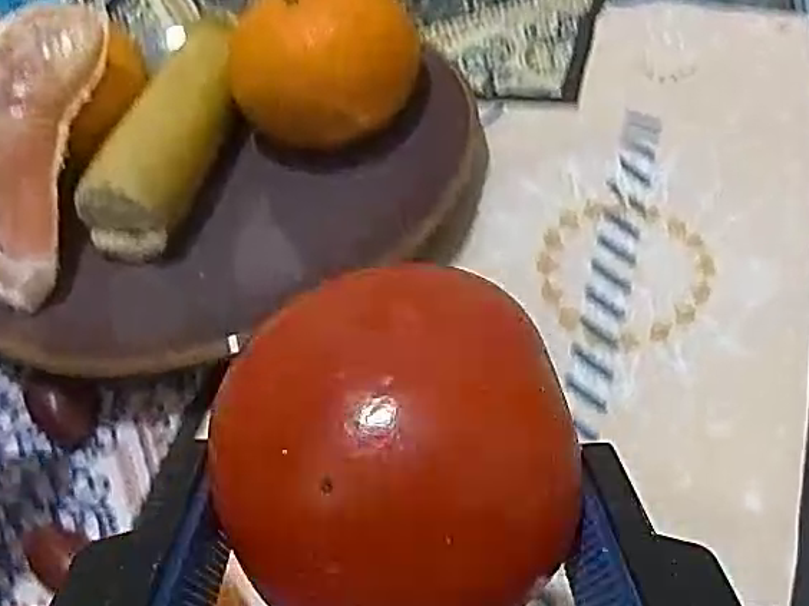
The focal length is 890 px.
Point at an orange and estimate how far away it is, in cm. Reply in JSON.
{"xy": [329, 43], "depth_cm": 28.2}
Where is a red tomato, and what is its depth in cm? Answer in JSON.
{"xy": [393, 451], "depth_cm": 9.4}
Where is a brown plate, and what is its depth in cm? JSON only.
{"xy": [281, 225], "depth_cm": 29.2}
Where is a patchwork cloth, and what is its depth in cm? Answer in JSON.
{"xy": [768, 212], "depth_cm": 26.4}
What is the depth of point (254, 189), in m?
0.306
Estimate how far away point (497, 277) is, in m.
0.264
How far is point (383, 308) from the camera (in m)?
0.105
